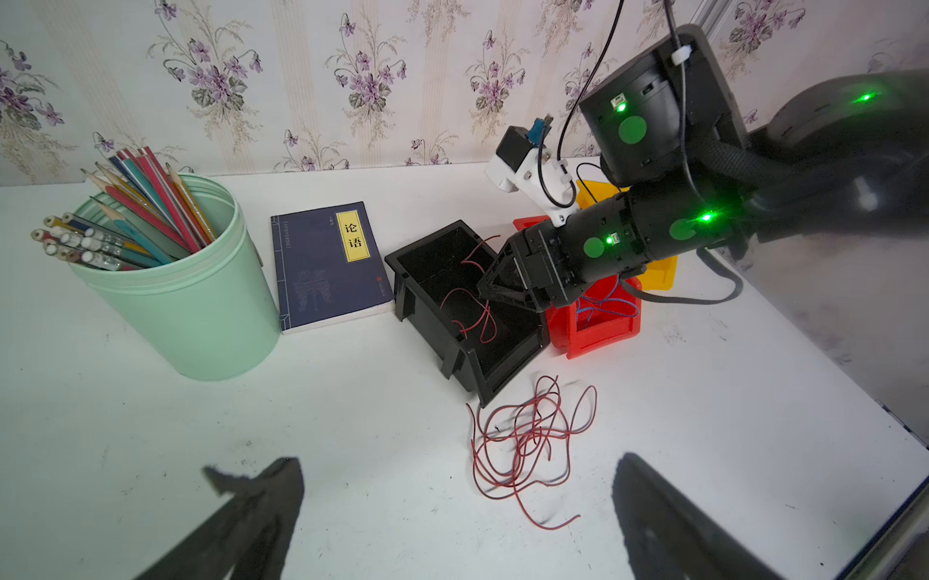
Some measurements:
Operator: Based on this wrist cam shot, is the yellow label at (350, 224) left of where the TCP is now?
Robot: yes
Operator: how far ahead of the gripper tips is the yellow label at (350, 224) along its axis
Roughly is fine.
Robot: 16 inches
Operator: From the wrist camera, does the green cup at (198, 305) show up left or right of the gripper?
Robot: left
Operator: Is the dark blue book at (334, 286) still farther away than 6 inches along the line the tool tip is pointing?
Robot: yes
Operator: The black bin at (430, 270): how far in front of the fingers, along the direction the hand points? Roughly is fine.
Robot: 13 inches
Operator: The green cup at (198, 305) — depth? Roughly is fine.
Robot: 10 inches
